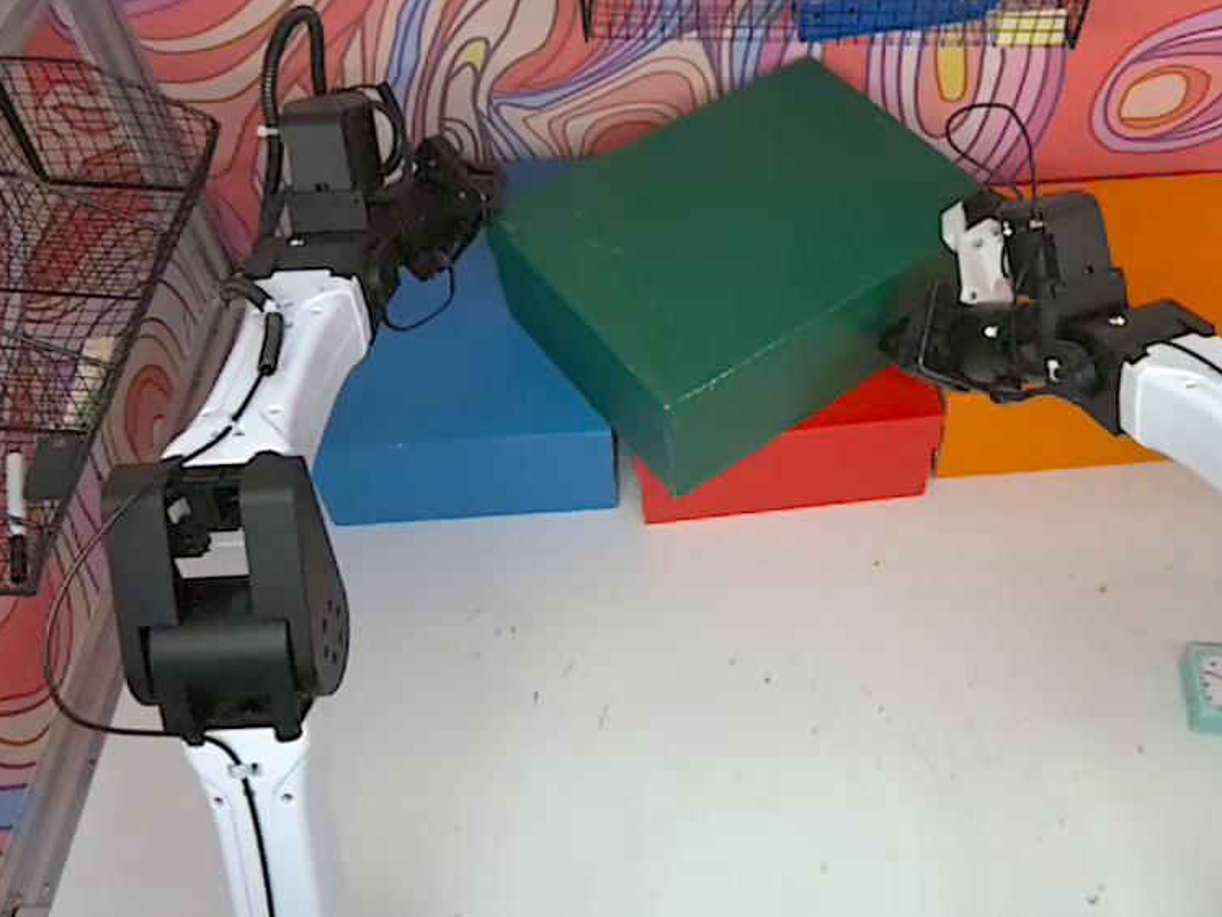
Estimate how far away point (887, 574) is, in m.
1.014
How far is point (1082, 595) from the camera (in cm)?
99.3
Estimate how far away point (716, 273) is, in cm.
89.1
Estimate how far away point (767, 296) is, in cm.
88.2
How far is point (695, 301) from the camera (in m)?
0.880
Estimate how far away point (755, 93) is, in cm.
110.6
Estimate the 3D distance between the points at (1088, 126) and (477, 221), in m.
0.606
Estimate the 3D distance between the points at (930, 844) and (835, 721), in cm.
11.2
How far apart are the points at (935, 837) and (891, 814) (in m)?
0.035
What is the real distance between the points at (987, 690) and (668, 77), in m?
0.607
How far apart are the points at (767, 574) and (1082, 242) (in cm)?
40.7
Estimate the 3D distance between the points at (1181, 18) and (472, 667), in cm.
82.5
